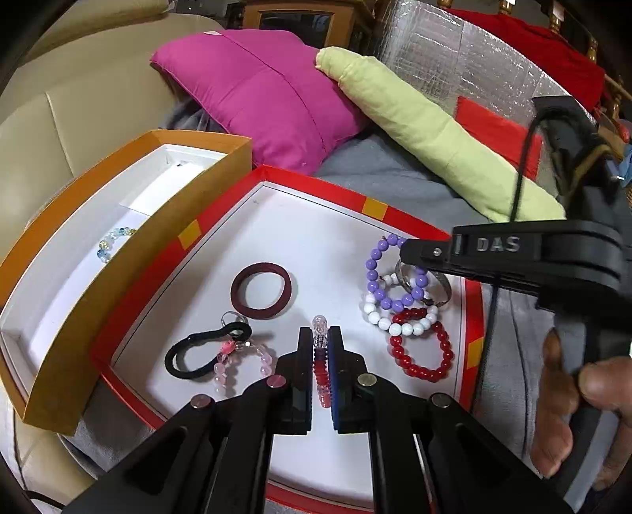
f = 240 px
the spot at pixel (486,439) z distance from camera (inches) = 1.6
distant one of the spot at pixel (436,169), the spot at pixel (311,186) = spot at pixel (436,169)
the spot at pixel (311,186) ↔ the spot at pixel (211,278) distance (inches) = 5.8
